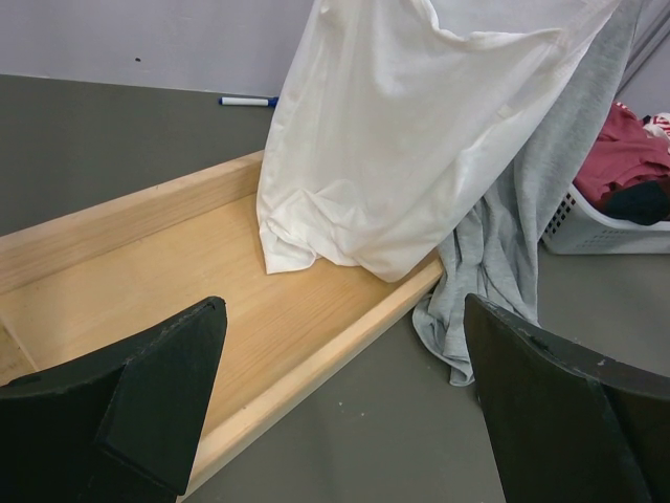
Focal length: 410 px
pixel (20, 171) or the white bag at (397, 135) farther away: pixel (20, 171)
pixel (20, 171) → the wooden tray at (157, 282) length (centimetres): 20.0
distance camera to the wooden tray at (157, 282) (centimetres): 37.5
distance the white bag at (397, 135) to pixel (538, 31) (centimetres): 13.2
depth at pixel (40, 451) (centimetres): 6.1
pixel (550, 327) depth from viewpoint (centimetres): 48.1
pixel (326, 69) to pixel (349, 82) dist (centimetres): 2.6
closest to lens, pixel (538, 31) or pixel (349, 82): pixel (538, 31)
